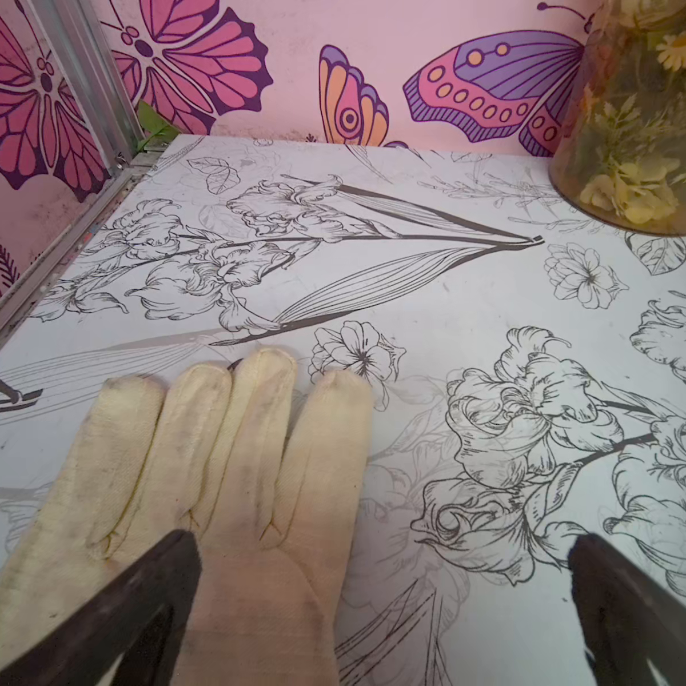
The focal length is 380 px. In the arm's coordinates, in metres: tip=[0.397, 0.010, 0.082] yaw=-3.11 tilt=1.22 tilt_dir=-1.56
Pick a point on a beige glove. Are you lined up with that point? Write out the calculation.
Beige glove: at (196, 470)
Where the gripper would land if it went straight down: (379, 612)
Gap right in the picture ≈ -0.081 m
Gap up in the picture ≈ 0.048 m
Picture right, in the arm's axes = (cos(yaw), sin(yaw)) = (cos(-3.11), sin(-3.11)) = (-1.000, -0.032)
Picture up, in the arm's axes = (-sin(yaw), cos(yaw)) = (0.032, -1.000)
Move = gap right × picture right + gap up × picture up = -0.081 × (-1.000, -0.032) + 0.048 × (0.032, -1.000) = (0.083, -0.045) m
New position = tip + move = (0.397, 0.010) + (0.083, -0.045) = (0.480, -0.035) m
Distance to move = √(0.083² + (-0.045)²) = 0.094 m
Lined up (within 0.02 m)? 0.094 ≥ 0.02, so no
